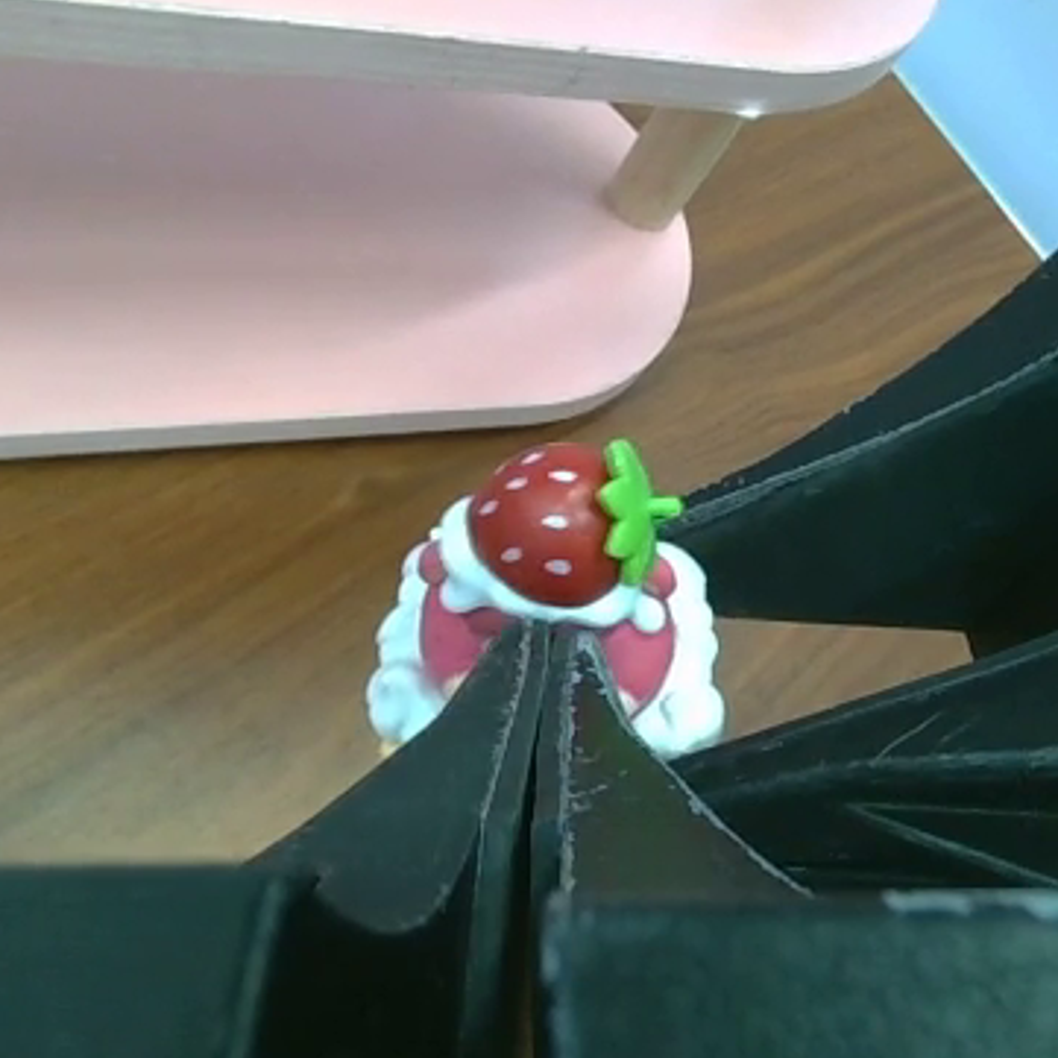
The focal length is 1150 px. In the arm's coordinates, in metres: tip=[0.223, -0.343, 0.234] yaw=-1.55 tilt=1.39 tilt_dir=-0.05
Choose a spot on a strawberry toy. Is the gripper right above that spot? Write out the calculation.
Strawberry toy: pixel (552, 540)
Where the gripper would land: (288, 931)
Error right in the picture ≈ -0.007 m (measured in the arm's xy plane; from this camera angle, the point appears right of the landing spot)
Error up in the picture ≈ 0.008 m
Picture right, in the arm's axes = (cos(yaw), sin(yaw)) = (cos(-1.55), sin(-1.55)) = (0.021, -1.000)
Picture up, in the arm's axes = (-sin(yaw), cos(yaw)) = (1.000, 0.021)
Move = error right × picture right + error up × picture up = -0.007 × (0.021, -1.000) + 0.008 × (1.000, 0.021) = (0.008, 0.007) m
Target = tip + move = (0.223, -0.343) + (0.008, 0.007) = (0.231, -0.336) m
Distance to move = √(0.008² + 0.007²) = 0.011 m
Lined up (within 0.02 m)? 0.011 < 0.02, so yes
